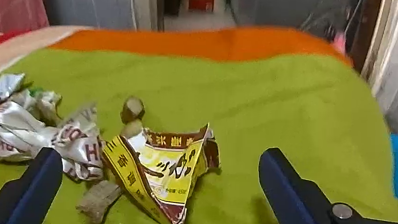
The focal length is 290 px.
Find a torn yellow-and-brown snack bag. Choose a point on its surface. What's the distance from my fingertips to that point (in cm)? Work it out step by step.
Where the fingertips would meet: at (159, 151), depth: about 12.9 cm
Torn yellow-and-brown snack bag: at (165, 173), depth: about 14.8 cm
Ahead = object depth - fingertip depth = 14.8 - 12.9 = 1.9 cm
Right of the fingertips: about 0.3 cm
Down from the fingertips: about 1.8 cm
Distance = sqrt(ahead^2 + right^2 + down^2) = sqrt(1.9^2 + 0.3^2 + 1.8^2) = 2.6 cm
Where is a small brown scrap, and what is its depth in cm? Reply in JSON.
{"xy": [99, 199], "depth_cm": 15.5}
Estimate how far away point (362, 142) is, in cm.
15.0
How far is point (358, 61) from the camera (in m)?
0.790
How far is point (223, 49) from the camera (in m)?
0.282
